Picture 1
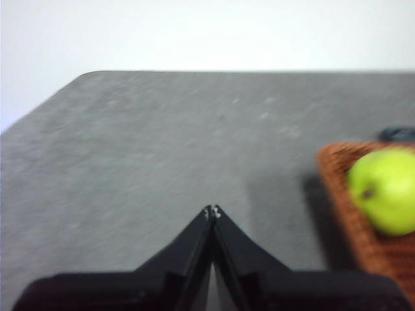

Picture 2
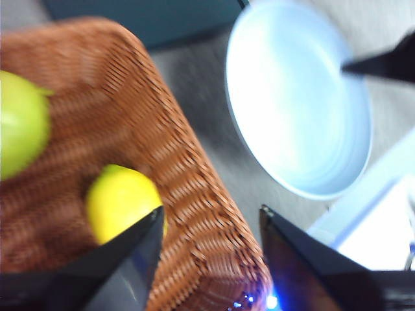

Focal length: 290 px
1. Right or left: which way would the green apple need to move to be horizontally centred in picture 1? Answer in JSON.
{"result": "left"}
